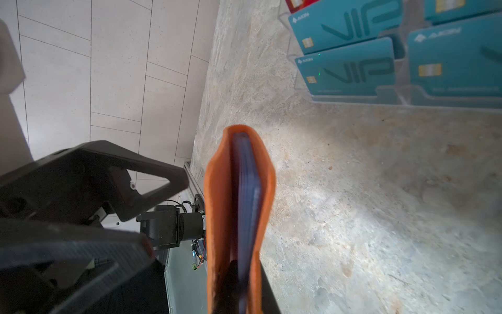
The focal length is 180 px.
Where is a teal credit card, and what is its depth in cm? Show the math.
Position in the image: (347, 71)
Edge pixels: (305, 83), (394, 63)
Size in the image = √((394 − 305)² + (83 − 63)²) = 91 px
True size ≈ 8.2 cm
Distance from the camera = focal length × true size ÷ size in the image = 180 × 8.2 ÷ 91 = 16.2 cm
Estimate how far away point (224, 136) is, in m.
0.088
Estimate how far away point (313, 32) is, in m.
0.157
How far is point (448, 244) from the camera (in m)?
0.119
